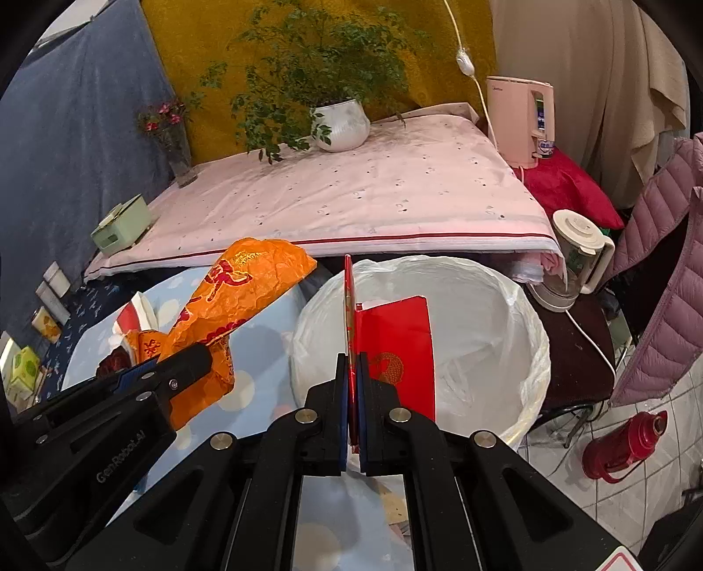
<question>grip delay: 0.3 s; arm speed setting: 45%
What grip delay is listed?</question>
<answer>The listed grip delay is 0.3 s.</answer>
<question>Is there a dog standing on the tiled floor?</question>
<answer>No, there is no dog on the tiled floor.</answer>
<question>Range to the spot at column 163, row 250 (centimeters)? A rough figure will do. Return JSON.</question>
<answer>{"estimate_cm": 49}</answer>
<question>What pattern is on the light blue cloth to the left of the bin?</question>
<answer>The light blue cloth has a pattern of pale polka dots.</answer>
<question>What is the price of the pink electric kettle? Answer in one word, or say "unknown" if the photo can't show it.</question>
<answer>Unknown</answer>
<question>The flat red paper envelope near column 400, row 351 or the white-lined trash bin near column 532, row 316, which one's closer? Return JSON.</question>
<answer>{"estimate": "flat red paper envelope"}</answer>
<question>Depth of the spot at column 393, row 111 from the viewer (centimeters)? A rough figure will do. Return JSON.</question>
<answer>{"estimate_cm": 76}</answer>
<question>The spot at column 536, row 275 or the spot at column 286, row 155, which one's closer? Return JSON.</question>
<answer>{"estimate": "spot at column 536, row 275"}</answer>
